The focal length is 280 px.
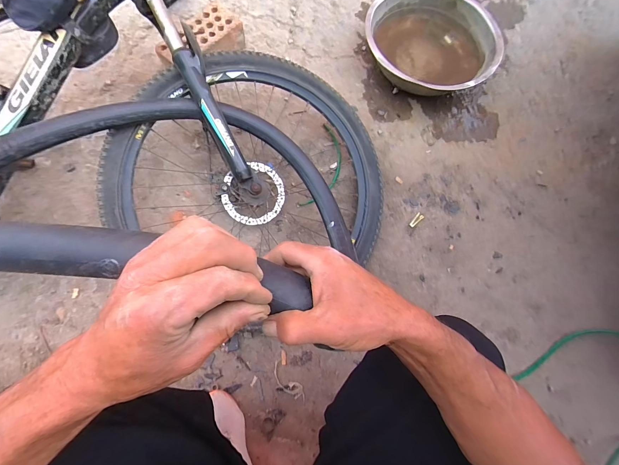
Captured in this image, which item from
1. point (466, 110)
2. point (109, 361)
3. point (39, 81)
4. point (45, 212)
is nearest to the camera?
point (109, 361)

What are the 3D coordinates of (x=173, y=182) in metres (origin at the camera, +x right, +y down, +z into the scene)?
(-0.374, -0.136, 0.763)

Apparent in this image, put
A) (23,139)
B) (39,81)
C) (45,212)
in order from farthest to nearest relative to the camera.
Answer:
1. (45,212)
2. (39,81)
3. (23,139)

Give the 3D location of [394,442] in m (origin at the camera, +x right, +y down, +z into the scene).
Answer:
(0.106, 0.263, 0.359)

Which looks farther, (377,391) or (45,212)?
(45,212)

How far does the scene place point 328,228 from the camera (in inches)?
23.02

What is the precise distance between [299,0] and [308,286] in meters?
1.083

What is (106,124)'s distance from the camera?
542mm

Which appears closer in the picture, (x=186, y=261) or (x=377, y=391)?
(x=186, y=261)

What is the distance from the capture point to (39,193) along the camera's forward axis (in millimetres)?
741

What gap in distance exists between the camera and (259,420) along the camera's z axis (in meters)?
0.640

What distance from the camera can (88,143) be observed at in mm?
775

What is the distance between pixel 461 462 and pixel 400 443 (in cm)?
6.9

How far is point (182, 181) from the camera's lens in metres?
0.764

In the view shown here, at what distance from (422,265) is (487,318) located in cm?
20.6

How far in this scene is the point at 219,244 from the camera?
181mm

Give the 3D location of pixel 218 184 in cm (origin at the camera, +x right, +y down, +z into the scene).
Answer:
(-22.4, -11.7, 68.3)

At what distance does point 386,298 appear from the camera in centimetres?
23.4

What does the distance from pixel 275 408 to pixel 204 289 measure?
0.609 metres

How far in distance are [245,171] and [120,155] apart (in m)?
0.266

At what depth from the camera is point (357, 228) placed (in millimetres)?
719

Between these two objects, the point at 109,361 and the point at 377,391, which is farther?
the point at 377,391

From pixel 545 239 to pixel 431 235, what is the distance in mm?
310
